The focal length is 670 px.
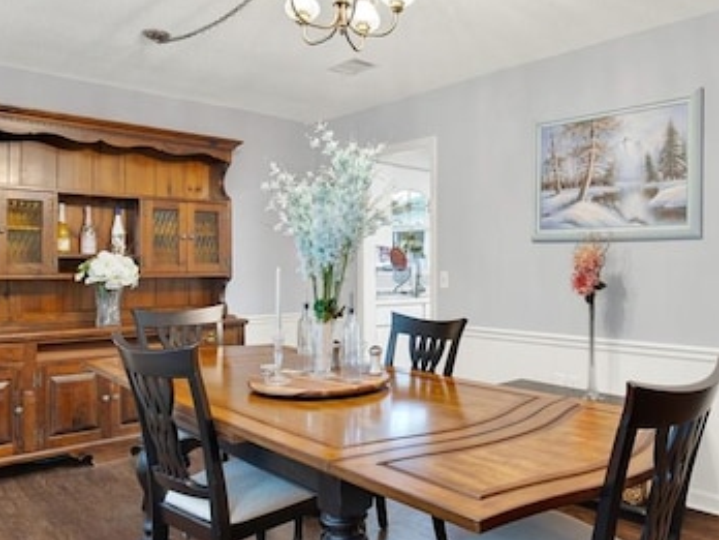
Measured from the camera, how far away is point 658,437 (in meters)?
1.35

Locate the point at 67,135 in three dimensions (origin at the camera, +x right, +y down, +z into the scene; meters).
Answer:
(-1.76, -0.83, 4.53)

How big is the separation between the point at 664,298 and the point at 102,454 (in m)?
3.48

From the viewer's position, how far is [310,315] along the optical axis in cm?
255

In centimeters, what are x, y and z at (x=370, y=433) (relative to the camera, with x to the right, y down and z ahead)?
(4, 43, 178)

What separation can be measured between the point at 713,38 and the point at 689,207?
0.85 metres

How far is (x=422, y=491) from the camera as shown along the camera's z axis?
131 cm

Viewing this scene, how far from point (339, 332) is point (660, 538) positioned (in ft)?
4.63

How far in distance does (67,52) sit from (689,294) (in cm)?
380

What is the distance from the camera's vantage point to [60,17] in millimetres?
3706

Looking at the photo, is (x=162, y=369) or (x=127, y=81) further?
(x=127, y=81)

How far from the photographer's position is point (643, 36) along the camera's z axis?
3.41m

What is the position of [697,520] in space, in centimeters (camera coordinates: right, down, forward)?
(163, 122, 304)

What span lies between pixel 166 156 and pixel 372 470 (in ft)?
13.3

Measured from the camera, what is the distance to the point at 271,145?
227 inches

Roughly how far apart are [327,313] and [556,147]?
6.78ft

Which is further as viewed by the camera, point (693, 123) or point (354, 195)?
point (693, 123)

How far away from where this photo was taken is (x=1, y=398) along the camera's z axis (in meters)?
4.20

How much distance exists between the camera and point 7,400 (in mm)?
4214

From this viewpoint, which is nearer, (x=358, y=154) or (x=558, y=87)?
(x=358, y=154)

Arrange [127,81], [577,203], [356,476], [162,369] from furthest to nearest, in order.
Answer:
[127,81]
[577,203]
[162,369]
[356,476]

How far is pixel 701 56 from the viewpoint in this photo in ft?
10.3

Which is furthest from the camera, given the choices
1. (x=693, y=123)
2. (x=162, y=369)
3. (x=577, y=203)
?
(x=577, y=203)
